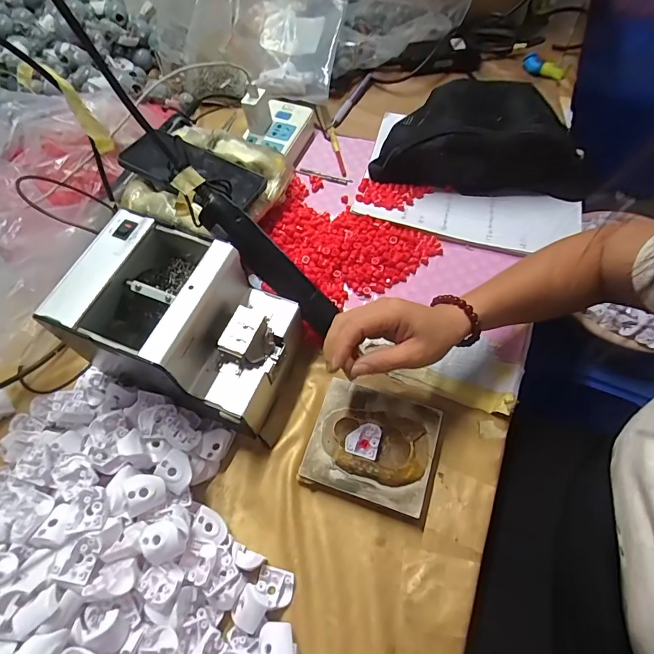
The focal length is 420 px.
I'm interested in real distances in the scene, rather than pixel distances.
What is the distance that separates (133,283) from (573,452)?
0.536 metres

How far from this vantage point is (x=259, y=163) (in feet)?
1.806

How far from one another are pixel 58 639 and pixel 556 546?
18.40 inches

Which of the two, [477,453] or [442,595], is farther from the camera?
[477,453]

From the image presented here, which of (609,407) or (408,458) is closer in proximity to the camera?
(408,458)

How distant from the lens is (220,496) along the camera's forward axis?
41.4 cm

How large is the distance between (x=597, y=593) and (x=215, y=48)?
0.923 meters

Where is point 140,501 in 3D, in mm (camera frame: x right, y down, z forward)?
(-158, 148, 358)

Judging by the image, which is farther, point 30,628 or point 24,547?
point 24,547

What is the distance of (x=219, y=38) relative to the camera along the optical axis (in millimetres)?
713

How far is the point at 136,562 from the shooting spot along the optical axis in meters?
0.339

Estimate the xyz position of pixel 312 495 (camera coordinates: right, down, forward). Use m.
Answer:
(-0.015, 0.164, 0.413)

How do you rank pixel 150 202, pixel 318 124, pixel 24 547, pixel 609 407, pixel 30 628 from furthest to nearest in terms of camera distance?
1. pixel 609 407
2. pixel 318 124
3. pixel 150 202
4. pixel 24 547
5. pixel 30 628

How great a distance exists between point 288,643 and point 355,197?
1.695 ft

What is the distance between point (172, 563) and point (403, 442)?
0.750 ft

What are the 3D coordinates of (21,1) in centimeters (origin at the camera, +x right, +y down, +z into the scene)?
(-60.5, -64.5, 84.1)

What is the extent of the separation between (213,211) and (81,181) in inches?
10.95

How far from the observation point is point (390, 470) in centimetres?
39.5

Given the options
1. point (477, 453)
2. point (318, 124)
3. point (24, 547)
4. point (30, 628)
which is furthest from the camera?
point (318, 124)

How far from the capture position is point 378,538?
39.6 centimetres

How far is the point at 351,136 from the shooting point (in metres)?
0.712

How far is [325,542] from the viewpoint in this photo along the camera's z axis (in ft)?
1.302

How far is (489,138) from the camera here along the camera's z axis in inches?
22.52
